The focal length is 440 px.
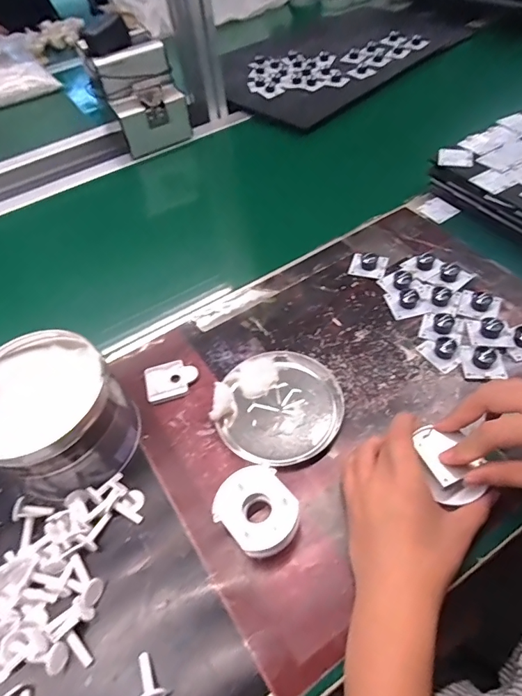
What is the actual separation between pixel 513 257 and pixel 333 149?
0.587 m

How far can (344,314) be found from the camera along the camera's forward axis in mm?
523

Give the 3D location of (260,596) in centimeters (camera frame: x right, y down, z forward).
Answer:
(0.0, 20.1, 35.5)

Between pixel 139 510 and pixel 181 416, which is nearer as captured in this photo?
pixel 139 510

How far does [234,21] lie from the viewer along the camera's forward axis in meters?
1.319

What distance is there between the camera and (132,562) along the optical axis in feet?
1.256

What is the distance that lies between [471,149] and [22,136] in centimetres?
102.9

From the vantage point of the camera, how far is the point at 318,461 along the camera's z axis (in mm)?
418

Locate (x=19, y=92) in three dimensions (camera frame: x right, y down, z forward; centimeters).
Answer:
(-55.5, -58.9, 101.0)

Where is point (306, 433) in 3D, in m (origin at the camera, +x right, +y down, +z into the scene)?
(0.045, 0.085, 0.435)

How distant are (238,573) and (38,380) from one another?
0.826 feet

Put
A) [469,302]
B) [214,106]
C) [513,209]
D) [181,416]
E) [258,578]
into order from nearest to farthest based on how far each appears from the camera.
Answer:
1. [258,578]
2. [181,416]
3. [469,302]
4. [513,209]
5. [214,106]

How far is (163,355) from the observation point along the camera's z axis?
1.657 ft

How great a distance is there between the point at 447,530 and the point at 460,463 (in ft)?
0.176

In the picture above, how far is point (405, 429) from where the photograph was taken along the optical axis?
1.171ft

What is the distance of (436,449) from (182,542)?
235mm

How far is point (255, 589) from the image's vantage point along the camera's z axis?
35.7 centimetres

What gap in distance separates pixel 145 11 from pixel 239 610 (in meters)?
1.368

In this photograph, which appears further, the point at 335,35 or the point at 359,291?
the point at 335,35

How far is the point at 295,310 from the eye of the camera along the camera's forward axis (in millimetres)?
537

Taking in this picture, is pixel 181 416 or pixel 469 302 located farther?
pixel 469 302

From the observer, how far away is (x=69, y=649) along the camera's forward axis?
34.0 centimetres

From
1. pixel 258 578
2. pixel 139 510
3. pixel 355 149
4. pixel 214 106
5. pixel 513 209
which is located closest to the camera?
pixel 258 578
